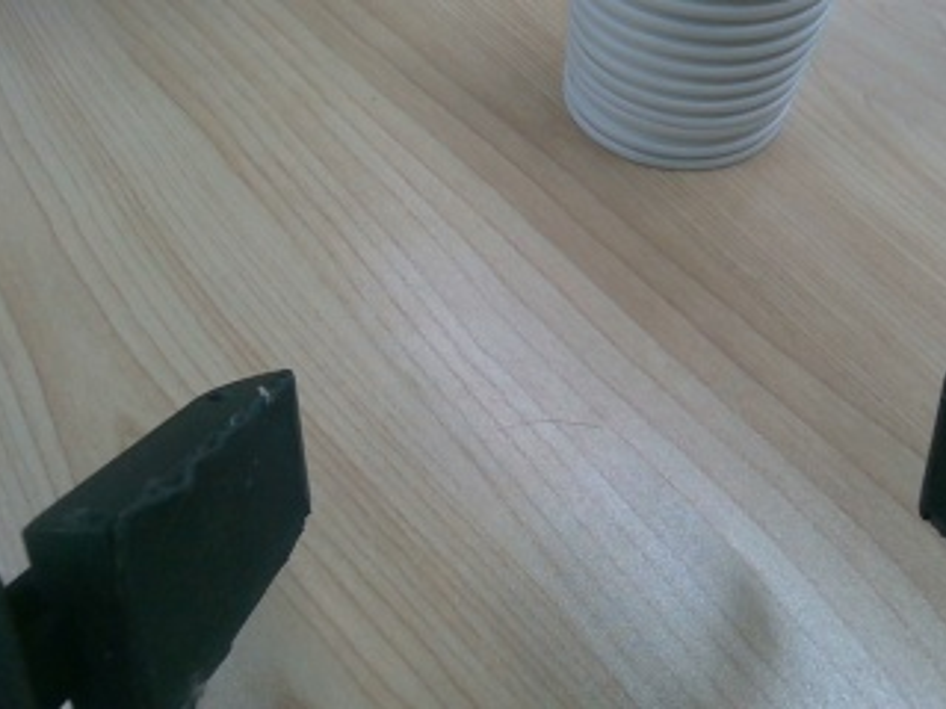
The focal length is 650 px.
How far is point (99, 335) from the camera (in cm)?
15.7
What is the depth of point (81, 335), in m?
0.16
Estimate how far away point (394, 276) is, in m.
0.17
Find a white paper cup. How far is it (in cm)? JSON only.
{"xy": [684, 66], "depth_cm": 16.3}
